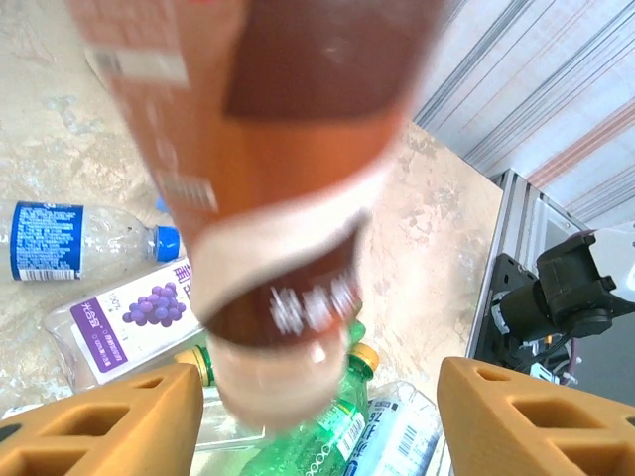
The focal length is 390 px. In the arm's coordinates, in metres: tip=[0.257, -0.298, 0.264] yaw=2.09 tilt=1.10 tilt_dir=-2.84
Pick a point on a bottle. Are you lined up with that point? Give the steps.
Bottle: pixel (50, 240)
Where the gripper would land, going straight down: (184, 455)
Offset right in the image: about -0.123 m
Offset up in the image: about 0.122 m
Image right, in the arm's axes = (cos(yaw), sin(yaw)) = (cos(2.09), sin(2.09)) = (-0.496, 0.868)
Image up, in the arm's axes = (-sin(yaw), cos(yaw)) = (-0.868, -0.496)
Move = offset right * image right + offset up * image up = -0.123 * (-0.496, 0.868) + 0.122 * (-0.868, -0.496) = (-0.045, -0.167) m
Goal = tip + move = (0.257, -0.298) + (-0.045, -0.167) = (0.212, -0.465) m
Length of the move = sqrt((-0.045)^2 + (-0.167)^2) = 0.173 m
Lined up (within 0.02 m)? 0.173 >= 0.02, so no
